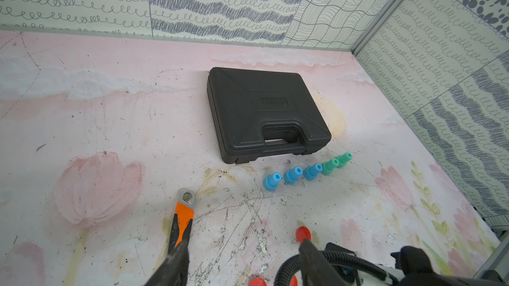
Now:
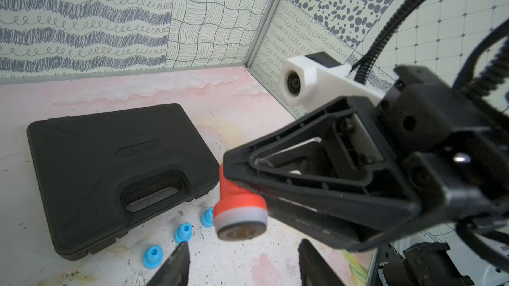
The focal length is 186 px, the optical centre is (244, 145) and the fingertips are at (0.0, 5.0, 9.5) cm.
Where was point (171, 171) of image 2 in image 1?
[293, 124]
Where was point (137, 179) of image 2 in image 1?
[272, 122]
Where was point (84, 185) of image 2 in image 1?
[243, 115]
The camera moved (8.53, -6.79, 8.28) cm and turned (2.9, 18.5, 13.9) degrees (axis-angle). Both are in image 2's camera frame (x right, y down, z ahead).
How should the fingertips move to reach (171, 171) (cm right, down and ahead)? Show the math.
Match in image 1: (293, 124)
Lens distortion: small
With the camera's turn undone = (293, 124) rotated by (-2.9, -18.5, -13.9) degrees = (227, 130)
Parallax in x = 227 - 171 = 56 px
Pixels from centre = 227 - 244 = -17 px
Depth = (focal length · move right - pixels from centre · move ahead) / parallax = (186 · 8.53 - (-17) · 8.28) / 56 = (1586.58 - (-140.76)) / 56 = 1727.34 / 56 = 30.8 cm
Right of the camera ≈ -12.2 cm
Down from the camera ≈ 4.0 cm
From the fingertips = (right, down, depth) - fingertips = (-12.2, 4.0, 30.8) - (0.0, 5.0, 9.5) = (-12.2, -1.0, 21.3) cm
If I closed now, would that point be between the fingertips? no
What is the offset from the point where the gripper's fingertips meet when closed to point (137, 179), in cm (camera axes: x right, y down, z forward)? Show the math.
Match in image 1: (272, 122)
Lens distortion: small
With the camera's turn undone = (272, 122) rotated by (-2.9, -18.5, -13.9) degrees = (207, 133)
Parallax in x = 207 - 137 = 70 px
Pixels from centre = 207 - 244 = -37 px
Depth = (focal length · move right - pixels from centre · move ahead) / parallax = (186 · 8.53 - (-37) · 8.28) / 70 = (1586.58 - (-306.36)) / 70 = 1892.94 / 70 = 27.0 cm
Right of the camera ≈ -15.4 cm
Down from the camera ≈ 4.5 cm
From the fingertips = (right, down, depth) - fingertips = (-15.4, 4.5, 27.0) - (0.0, 5.0, 9.5) = (-15.4, -0.5, 17.5) cm
If I closed now, would that point be between the fingertips? no
